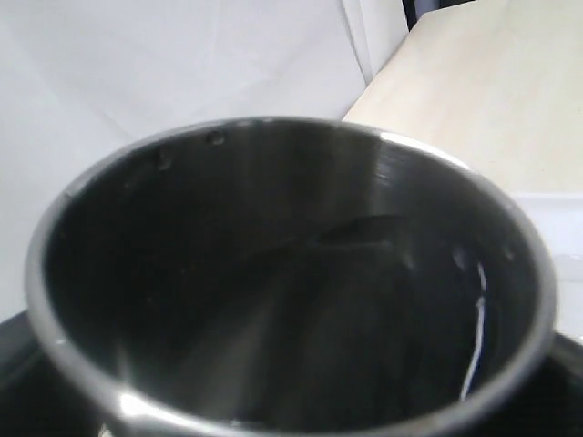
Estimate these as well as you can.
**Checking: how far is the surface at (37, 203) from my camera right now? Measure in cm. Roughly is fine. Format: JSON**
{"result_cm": 38}

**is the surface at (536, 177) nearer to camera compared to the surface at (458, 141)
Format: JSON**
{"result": true}

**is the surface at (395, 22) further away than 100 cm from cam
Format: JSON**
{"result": false}

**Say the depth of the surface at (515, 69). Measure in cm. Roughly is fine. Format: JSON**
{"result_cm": 58}

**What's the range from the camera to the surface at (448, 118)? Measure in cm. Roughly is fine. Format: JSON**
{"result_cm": 56}

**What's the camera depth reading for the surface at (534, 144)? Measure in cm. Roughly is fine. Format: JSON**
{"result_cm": 45}

